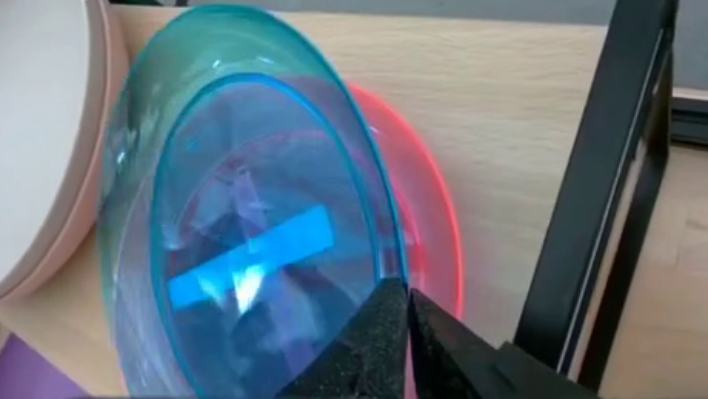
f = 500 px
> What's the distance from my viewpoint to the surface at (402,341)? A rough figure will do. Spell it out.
eight centimetres
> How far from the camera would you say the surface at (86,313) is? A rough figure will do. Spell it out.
twenty-four centimetres
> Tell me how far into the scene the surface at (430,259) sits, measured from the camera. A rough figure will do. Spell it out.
sixteen centimetres
